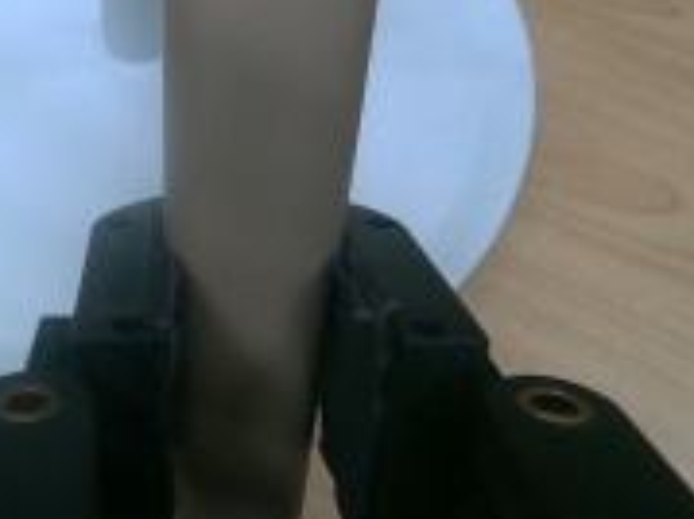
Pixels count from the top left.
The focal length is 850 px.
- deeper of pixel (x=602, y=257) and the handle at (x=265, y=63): Pixel (x=602, y=257)
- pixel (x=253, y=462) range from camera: 3.8in
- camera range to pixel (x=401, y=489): 3.2in
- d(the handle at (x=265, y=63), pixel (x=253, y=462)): 1.8in
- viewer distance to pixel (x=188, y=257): 3.4in
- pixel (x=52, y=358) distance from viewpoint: 3.0in
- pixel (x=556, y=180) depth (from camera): 9.3in
